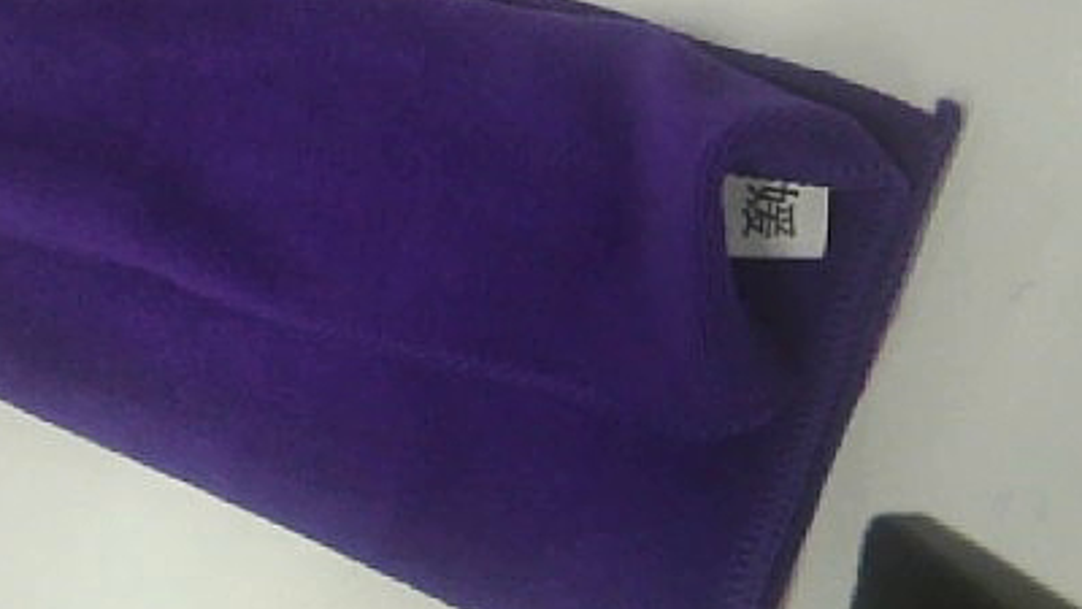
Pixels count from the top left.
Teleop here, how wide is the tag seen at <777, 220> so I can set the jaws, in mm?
Around 18 mm
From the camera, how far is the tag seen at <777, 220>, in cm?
Around 25.6 cm
